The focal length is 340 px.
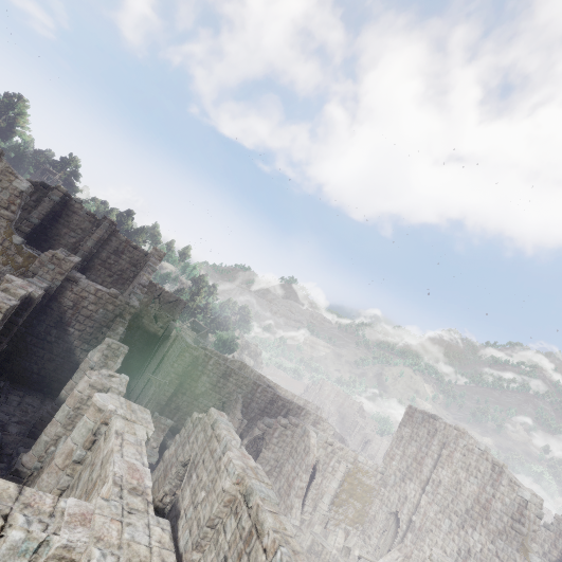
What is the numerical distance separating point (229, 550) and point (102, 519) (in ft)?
18.2

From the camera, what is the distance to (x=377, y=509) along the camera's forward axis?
28.8 metres

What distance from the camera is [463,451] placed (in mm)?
25605

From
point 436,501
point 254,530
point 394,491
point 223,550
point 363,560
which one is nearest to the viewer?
point 254,530

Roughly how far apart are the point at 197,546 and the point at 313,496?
20557mm

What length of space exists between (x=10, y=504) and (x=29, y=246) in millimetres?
27965

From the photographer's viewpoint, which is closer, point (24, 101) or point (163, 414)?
point (163, 414)

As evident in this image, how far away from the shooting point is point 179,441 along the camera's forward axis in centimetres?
1647

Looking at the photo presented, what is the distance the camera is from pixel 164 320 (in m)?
39.6

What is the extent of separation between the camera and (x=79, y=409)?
12643mm

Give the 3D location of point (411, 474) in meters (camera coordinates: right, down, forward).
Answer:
(10.61, 15.83, 28.06)

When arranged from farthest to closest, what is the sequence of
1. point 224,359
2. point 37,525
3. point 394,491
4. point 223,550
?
point 224,359
point 394,491
point 223,550
point 37,525

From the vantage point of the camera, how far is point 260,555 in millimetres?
7713

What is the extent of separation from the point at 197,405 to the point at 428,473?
18.9 meters

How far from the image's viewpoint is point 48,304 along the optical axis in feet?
67.8

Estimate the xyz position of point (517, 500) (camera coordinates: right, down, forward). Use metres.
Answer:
(14.65, 13.63, 21.50)

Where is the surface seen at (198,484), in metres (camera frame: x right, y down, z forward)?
(-3.00, 7.37, 12.31)

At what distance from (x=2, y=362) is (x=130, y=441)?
18165 mm

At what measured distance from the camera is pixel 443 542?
23.4 metres

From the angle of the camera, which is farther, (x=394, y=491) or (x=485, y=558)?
(x=394, y=491)

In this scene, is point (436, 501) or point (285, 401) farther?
point (285, 401)

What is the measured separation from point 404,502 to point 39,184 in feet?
129

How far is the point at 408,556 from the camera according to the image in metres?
24.2
